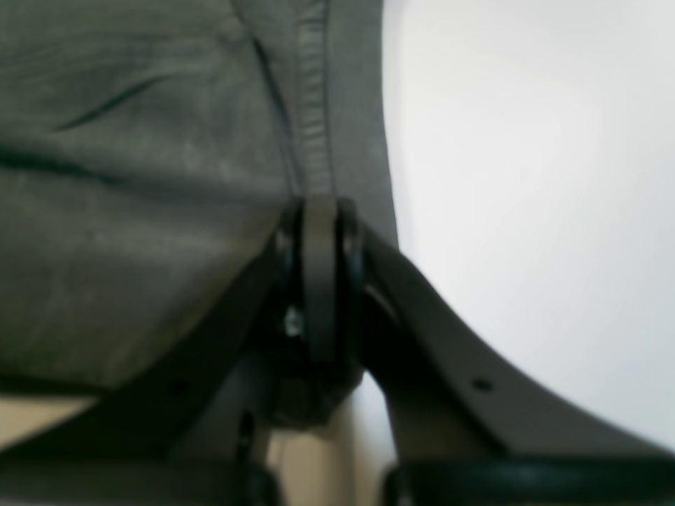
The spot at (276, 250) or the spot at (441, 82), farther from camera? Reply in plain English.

The spot at (441, 82) is further away.

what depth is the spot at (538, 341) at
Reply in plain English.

The spot at (538, 341) sits about 13.0 cm away.

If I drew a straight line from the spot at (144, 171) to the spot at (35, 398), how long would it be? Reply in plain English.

It's about 8.0 cm.

